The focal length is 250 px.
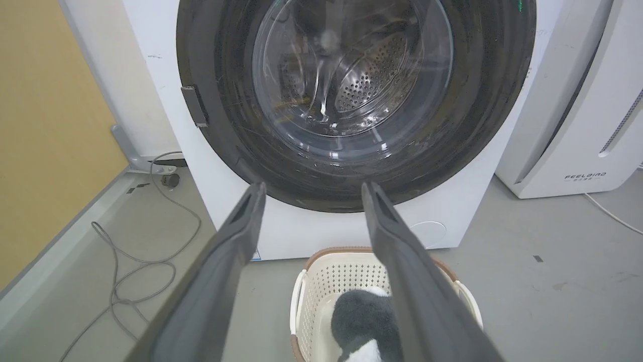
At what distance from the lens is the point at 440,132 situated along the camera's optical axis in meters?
0.404

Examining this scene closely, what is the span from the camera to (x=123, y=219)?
85.8cm

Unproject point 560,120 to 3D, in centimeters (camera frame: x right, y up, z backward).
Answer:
(65.3, 14.6, -62.1)

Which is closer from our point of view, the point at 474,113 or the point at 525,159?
the point at 474,113

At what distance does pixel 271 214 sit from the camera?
539 millimetres

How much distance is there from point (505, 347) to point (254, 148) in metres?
0.630

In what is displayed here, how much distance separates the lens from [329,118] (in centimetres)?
46.1

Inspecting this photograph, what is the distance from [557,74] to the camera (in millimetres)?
596

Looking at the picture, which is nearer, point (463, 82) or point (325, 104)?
point (463, 82)

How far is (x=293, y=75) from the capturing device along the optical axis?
406 millimetres

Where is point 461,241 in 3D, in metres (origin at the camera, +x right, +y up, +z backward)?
(0.411, -0.189, -0.688)

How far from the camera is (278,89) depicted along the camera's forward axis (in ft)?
1.345

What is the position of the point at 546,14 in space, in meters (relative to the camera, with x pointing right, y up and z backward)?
(0.325, 0.227, -0.321)

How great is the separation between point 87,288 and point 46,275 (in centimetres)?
16.6

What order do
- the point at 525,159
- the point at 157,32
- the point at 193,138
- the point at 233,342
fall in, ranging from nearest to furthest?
the point at 157,32
the point at 193,138
the point at 233,342
the point at 525,159

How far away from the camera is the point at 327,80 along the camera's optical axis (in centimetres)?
42.2

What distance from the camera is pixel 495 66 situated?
13.01 inches

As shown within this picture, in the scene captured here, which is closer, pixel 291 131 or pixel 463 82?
pixel 463 82

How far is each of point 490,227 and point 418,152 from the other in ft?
1.617

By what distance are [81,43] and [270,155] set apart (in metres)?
0.856

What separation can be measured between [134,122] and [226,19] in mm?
875

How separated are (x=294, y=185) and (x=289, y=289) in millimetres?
307

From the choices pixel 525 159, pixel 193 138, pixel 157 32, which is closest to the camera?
pixel 157 32
